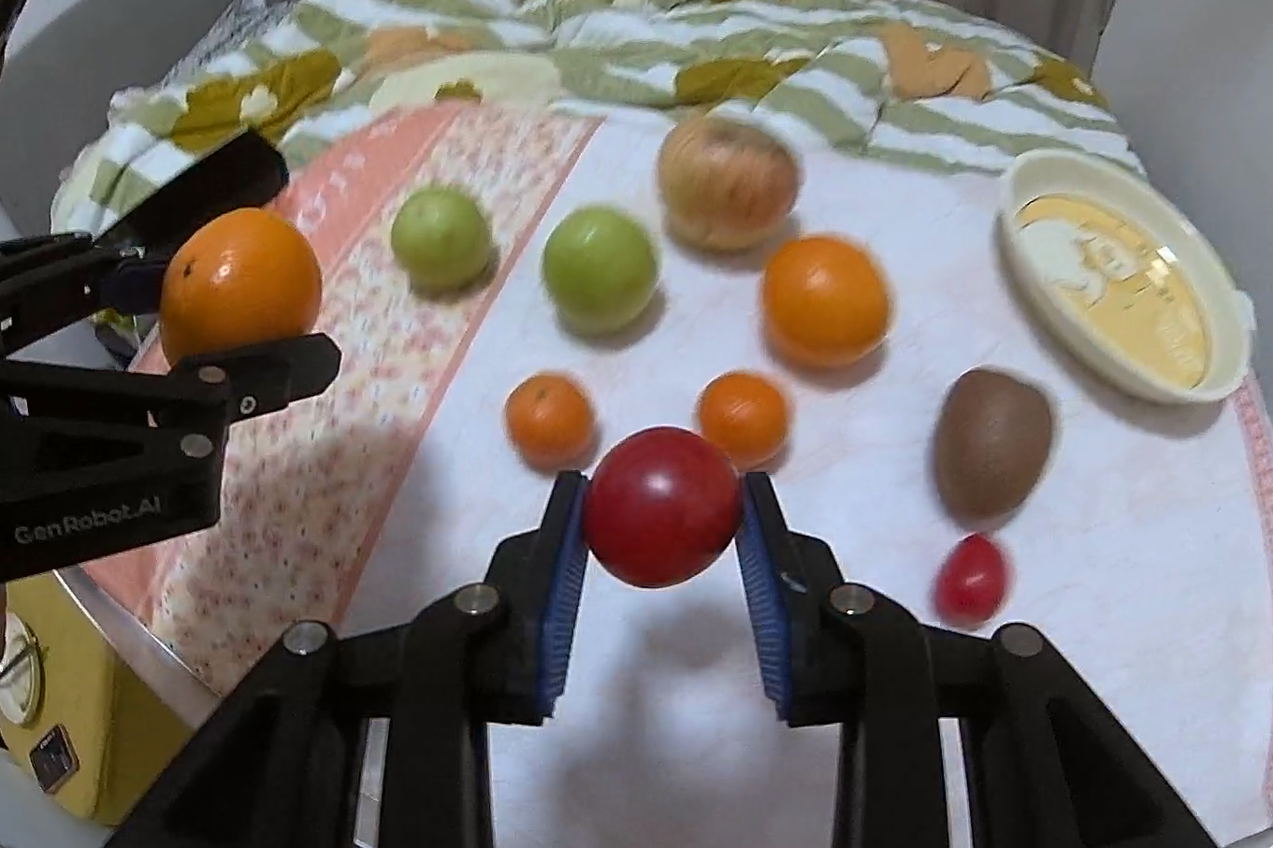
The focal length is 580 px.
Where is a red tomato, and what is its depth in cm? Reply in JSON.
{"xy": [663, 504], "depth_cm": 10.3}
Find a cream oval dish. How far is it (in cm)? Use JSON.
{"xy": [1121, 277], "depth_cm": 27.6}
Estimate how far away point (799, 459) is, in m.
0.225
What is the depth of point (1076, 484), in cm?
20.7
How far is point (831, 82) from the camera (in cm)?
67.1
